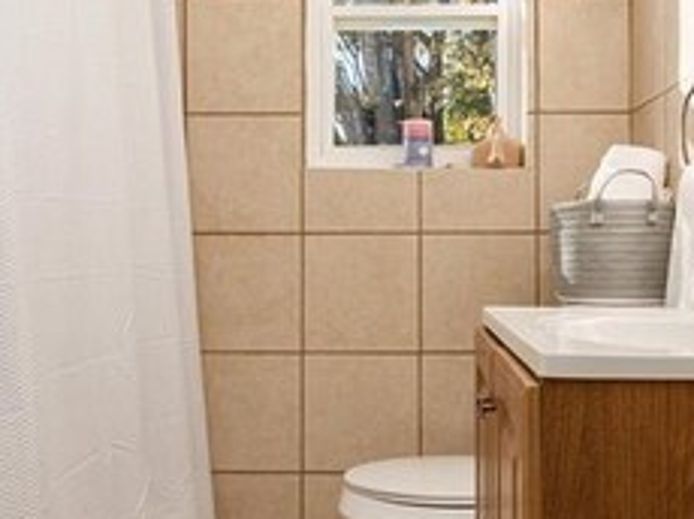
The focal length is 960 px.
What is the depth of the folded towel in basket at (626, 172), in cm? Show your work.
Endpoints: (585, 188), (668, 188)
True size ≈ 17.6 cm
Apparent size = 668 - 585 = 83 px
Depth = focal length · true size / apparent size = 960 · 17.6 / 83 = 203.6 cm
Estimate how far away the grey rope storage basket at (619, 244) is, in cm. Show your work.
Endpoints: (621, 167), (620, 304)
True size ≈ 27.5 cm
Apparent size = √((621 - 620)² + (304 - 167)²) = 137 px
Depth = focal length · true size / apparent size = 960 · 27.5 / 137 = 192.7 cm
